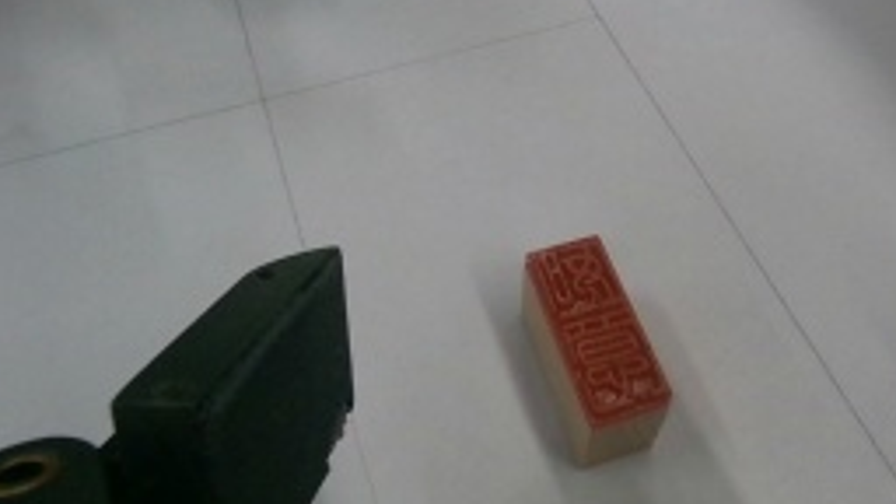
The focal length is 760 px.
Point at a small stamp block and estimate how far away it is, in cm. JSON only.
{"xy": [600, 351], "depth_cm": 13.1}
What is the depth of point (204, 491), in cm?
6.5
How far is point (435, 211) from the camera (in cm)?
17.5
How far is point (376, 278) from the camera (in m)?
0.165
